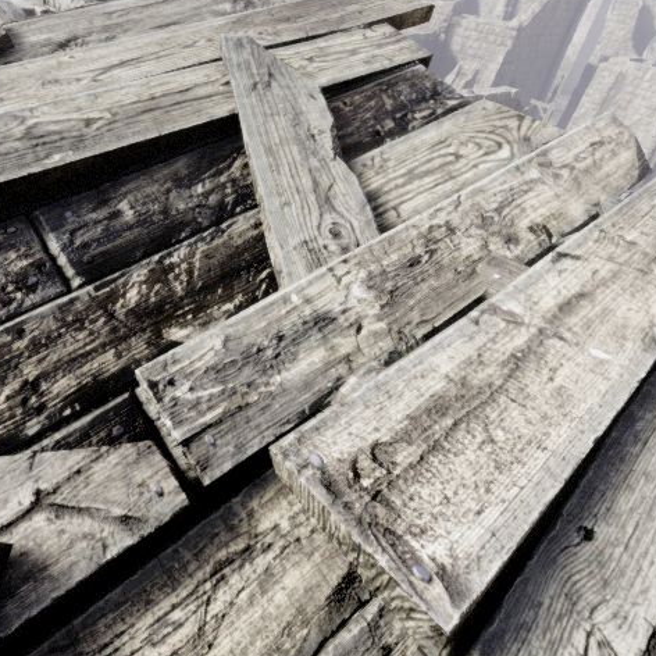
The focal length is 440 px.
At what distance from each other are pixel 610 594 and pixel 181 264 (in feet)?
6.58

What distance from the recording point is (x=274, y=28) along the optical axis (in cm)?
336

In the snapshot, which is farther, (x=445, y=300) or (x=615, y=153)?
(x=615, y=153)

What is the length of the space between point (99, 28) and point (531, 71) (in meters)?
38.4

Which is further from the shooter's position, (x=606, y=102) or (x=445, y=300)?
(x=606, y=102)

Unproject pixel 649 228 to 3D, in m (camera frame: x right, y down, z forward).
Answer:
(1.67, -0.52, 2.44)

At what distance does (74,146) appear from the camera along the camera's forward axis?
2250mm

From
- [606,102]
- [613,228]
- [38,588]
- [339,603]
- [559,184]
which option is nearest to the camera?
[38,588]

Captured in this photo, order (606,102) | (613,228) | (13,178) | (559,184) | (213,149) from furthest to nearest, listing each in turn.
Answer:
(606,102) > (559,184) > (213,149) > (613,228) > (13,178)

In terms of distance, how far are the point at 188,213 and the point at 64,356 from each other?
3.21ft

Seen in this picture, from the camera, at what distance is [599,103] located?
28952 mm

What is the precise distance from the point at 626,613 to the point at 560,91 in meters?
72.3

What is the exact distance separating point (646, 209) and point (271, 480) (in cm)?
255

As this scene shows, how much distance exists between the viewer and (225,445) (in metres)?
1.64

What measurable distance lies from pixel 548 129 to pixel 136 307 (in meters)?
2.98

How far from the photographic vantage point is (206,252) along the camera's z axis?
225 centimetres

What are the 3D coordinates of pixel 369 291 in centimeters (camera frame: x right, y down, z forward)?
(18, -18, 210)

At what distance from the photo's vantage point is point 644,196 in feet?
9.11

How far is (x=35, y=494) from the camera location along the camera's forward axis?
4.73ft

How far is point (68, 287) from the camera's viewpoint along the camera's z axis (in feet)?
6.62

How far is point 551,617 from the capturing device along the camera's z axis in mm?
1093

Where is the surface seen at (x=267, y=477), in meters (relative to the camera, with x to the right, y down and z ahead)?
(-0.24, 0.57, 1.72)

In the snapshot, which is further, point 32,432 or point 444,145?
point 444,145
